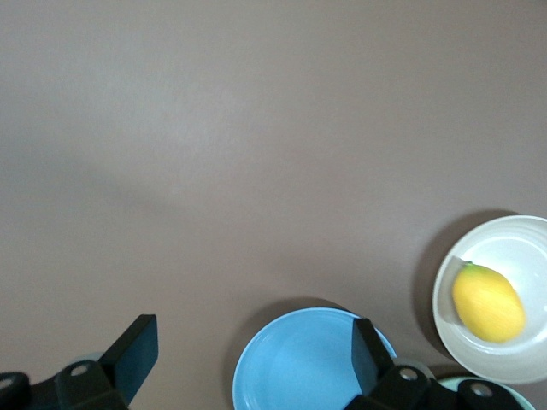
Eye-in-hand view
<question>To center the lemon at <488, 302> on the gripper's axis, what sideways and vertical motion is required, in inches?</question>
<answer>The alignment correction needed for the lemon at <488, 302> in the gripper frame is 9.3 in right and 2.1 in down.</answer>
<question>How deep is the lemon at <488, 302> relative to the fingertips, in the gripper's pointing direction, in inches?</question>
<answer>The along-axis distance from the fingertips to the lemon at <488, 302> works out to 7.2 in.</answer>
